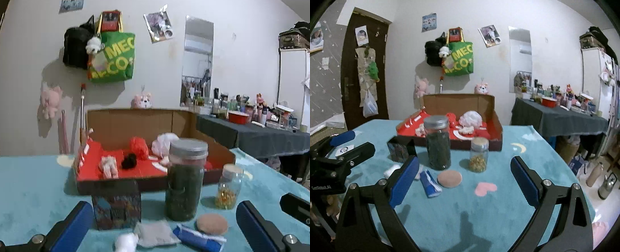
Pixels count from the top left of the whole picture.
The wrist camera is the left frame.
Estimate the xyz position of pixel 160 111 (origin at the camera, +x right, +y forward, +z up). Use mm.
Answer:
(18, 575, 49)

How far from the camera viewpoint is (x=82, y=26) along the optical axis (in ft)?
3.676

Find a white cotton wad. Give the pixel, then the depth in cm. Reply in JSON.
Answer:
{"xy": [124, 250], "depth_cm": 16.3}

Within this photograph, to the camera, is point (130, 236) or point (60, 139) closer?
point (130, 236)

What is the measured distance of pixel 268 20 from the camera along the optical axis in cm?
154.0

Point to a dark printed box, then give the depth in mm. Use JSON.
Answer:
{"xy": [117, 205], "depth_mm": 214}

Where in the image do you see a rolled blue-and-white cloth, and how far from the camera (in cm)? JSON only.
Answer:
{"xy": [199, 240], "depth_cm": 19.0}

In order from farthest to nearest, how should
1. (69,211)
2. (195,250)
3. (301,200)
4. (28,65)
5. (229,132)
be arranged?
(28,65) → (229,132) → (69,211) → (195,250) → (301,200)

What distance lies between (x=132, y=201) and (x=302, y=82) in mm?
2058

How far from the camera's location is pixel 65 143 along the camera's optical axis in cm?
129.6

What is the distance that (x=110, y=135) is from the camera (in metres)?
0.548

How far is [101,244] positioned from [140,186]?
0.150 meters

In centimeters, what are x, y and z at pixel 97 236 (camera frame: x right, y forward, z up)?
(-8.6, 20.1, -15.4)

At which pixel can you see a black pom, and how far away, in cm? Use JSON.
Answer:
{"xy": [129, 161], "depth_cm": 42.1}

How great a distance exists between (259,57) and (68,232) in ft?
6.996

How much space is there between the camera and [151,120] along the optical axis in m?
0.574

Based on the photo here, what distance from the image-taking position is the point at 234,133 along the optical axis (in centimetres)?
92.5

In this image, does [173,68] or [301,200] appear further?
[173,68]

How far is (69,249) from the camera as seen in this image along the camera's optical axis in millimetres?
65

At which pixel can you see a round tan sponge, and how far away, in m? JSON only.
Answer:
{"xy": [212, 224], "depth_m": 0.229}

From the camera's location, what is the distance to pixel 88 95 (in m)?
1.310

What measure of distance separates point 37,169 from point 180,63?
1.345 metres
